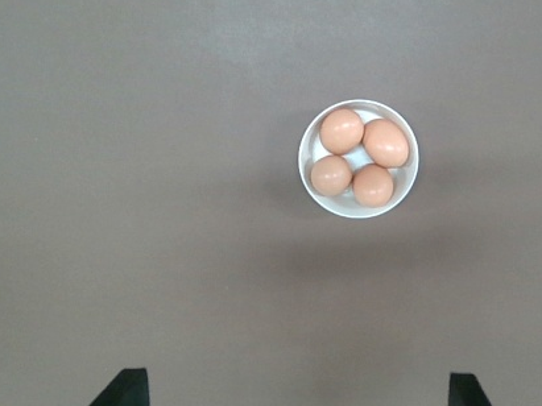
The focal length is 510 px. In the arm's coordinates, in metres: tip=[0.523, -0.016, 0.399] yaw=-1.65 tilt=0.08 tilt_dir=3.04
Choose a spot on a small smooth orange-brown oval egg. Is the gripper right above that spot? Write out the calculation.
Small smooth orange-brown oval egg: at (340, 132)
Spot straight below the gripper: (323, 187)
Offset right in the image ≈ 0.018 m
Offset up in the image ≈ 0.054 m
Image right, in the arm's axes = (cos(yaw), sin(yaw)) = (cos(-1.65), sin(-1.65)) = (-0.079, -0.997)
Image up, in the arm's axes = (-sin(yaw), cos(yaw)) = (0.997, -0.079)
Move = offset right × image right + offset up × image up = 0.018 × (-0.079, -0.997) + 0.054 × (0.997, -0.079) = (0.052, -0.022) m
New position = tip + move = (0.523, -0.016) + (0.052, -0.022) = (0.575, -0.038) m
Length of the move = √(0.052² + (-0.022)²) = 0.056 m
Lined up (within 0.02 m)? 0.056 ≥ 0.02, so no
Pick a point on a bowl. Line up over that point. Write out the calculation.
Bowl: at (340, 204)
Spot straight below the gripper: (323, 187)
Offset right in the image ≈ 0.018 m
Offset up in the image ≈ -0.020 m
Image right, in the arm's axes = (cos(yaw), sin(yaw)) = (cos(-1.65), sin(-1.65)) = (-0.079, -0.997)
Image up, in the arm's axes = (-sin(yaw), cos(yaw)) = (0.997, -0.079)
Move = offset right × image right + offset up × image up = 0.018 × (-0.079, -0.997) + (-0.020) × (0.997, -0.079) = (-0.021, -0.016) m
New position = tip + move = (0.523, -0.016) + (-0.021, -0.016) = (0.502, -0.032) m
Length of the move = √((-0.021)² + (-0.016)²) = 0.026 m
Lined up already (within 0.02 m)? 0.026 ≥ 0.02, so no
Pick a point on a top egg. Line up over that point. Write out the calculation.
Top egg: at (384, 141)
Spot straight below the gripper: (323, 187)
Offset right in the image ≈ 0.061 m
Offset up in the image ≈ 0.044 m
Image right, in the arm's axes = (cos(yaw), sin(yaw)) = (cos(-1.65), sin(-1.65)) = (-0.079, -0.997)
Image up, in the arm's axes = (-sin(yaw), cos(yaw)) = (0.997, -0.079)
Move = offset right × image right + offset up × image up = 0.061 × (-0.079, -0.997) + 0.044 × (0.997, -0.079) = (0.039, -0.064) m
New position = tip + move = (0.523, -0.016) + (0.039, -0.064) = (0.562, -0.080) m
Length of the move = √(0.039² + (-0.064)²) = 0.075 m
Lined up already (within 0.02 m)? 0.075 ≥ 0.02, so no
